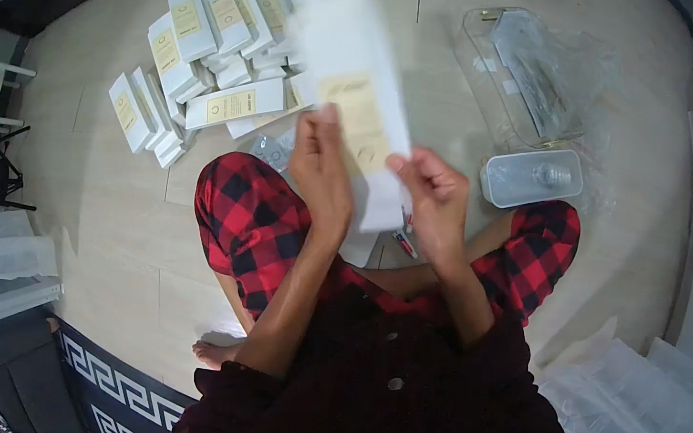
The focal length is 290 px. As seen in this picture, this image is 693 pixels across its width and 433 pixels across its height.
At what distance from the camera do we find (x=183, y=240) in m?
0.539

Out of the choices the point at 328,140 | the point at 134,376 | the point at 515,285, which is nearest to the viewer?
the point at 328,140

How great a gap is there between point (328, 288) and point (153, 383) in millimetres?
612

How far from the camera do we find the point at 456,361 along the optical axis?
0.274 metres

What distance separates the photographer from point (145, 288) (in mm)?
550

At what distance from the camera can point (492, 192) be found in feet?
1.425

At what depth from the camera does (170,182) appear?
53.3 centimetres

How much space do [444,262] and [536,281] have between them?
228 mm

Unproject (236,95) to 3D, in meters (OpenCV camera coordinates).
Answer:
(-0.190, -0.217, 0.460)

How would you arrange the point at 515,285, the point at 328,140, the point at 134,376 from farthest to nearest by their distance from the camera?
the point at 134,376, the point at 515,285, the point at 328,140

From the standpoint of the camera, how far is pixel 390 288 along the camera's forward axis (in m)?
0.454

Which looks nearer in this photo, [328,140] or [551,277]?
[328,140]

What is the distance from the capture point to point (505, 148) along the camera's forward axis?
0.481 m

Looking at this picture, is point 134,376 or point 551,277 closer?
point 551,277

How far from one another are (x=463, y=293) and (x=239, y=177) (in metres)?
0.344

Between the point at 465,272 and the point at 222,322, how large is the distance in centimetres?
49.7

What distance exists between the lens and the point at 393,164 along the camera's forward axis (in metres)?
0.270

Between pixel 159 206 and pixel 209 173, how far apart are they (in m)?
0.215

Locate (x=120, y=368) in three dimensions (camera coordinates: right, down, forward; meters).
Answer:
(-0.649, 0.436, 0.568)

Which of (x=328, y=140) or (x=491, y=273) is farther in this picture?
(x=491, y=273)

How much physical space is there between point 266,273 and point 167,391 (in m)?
0.543

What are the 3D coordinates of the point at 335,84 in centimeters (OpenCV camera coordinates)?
(-0.7, -11.0, 22.5)

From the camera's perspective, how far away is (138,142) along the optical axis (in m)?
0.442
